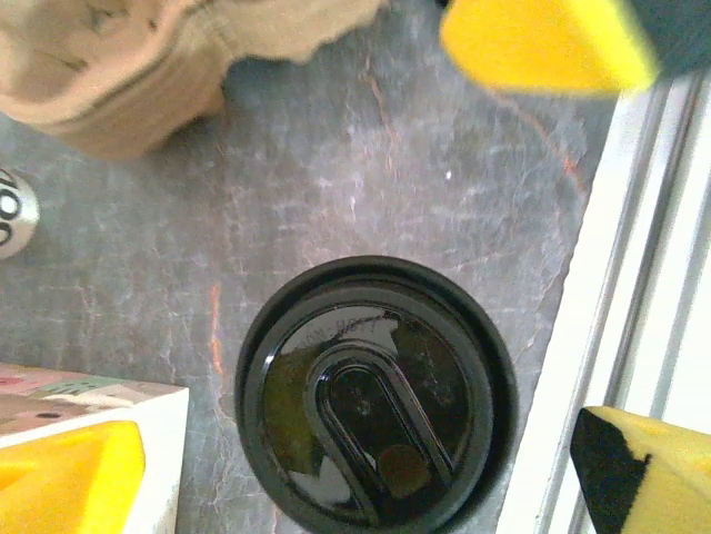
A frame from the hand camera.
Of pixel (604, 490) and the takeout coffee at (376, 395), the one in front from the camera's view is pixel (604, 490).
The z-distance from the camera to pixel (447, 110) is 251 millimetres.
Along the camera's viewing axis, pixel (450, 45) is 90 millimetres out.
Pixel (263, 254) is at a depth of 263 millimetres.
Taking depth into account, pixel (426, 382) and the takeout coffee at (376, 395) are 15 millimetres apart.
